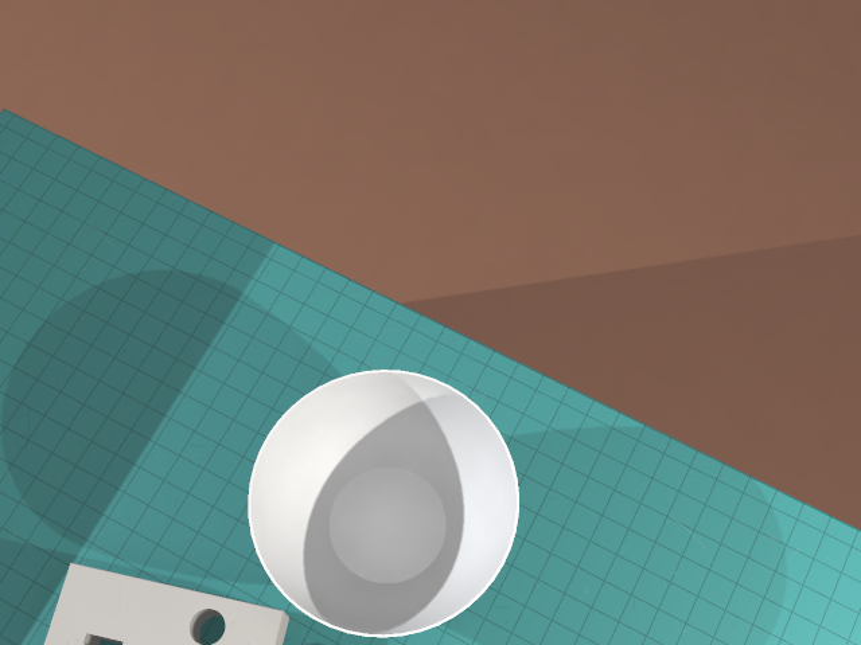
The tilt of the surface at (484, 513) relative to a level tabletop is 59 degrees.
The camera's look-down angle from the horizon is 69 degrees.
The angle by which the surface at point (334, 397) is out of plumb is 16 degrees.
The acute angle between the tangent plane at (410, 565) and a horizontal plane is 0 degrees.
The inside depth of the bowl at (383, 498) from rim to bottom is 7.8 cm.
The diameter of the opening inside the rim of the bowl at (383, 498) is 15.7 cm.
